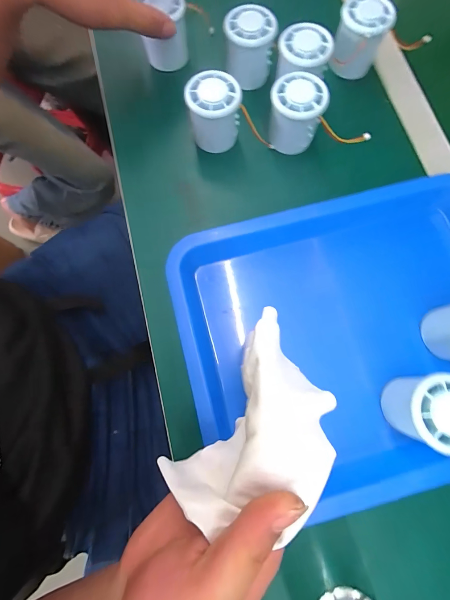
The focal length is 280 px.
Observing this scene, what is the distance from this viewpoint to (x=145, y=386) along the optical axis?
38.4 centimetres

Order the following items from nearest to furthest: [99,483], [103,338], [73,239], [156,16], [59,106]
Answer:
[156,16] → [99,483] → [103,338] → [73,239] → [59,106]

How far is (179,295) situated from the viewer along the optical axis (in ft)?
0.930

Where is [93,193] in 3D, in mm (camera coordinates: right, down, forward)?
(-367, -295, 792)

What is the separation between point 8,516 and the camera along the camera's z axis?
234 mm

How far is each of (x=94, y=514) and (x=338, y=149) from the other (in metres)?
0.522

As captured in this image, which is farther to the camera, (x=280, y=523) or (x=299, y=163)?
(x=299, y=163)

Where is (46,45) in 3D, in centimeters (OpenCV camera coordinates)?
(-41.5, -58.9, 66.4)

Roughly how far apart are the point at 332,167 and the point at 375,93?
0.121m

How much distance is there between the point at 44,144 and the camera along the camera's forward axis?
2.285ft

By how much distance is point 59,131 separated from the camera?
28.27 inches

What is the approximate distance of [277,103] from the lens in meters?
0.291

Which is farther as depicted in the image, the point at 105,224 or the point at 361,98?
the point at 105,224

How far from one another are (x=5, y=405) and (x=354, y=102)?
512 millimetres

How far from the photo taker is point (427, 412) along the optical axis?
211mm

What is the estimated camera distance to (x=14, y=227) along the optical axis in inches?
40.77

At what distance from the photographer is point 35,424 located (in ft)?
0.882

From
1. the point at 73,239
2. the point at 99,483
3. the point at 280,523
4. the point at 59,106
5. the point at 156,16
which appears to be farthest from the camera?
the point at 59,106

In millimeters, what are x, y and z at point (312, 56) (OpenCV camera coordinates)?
(94, -260, 302)

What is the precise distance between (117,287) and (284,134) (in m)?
0.311

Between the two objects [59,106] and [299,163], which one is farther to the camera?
[59,106]

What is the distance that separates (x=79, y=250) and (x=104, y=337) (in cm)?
14.4

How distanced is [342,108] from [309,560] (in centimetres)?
48.0
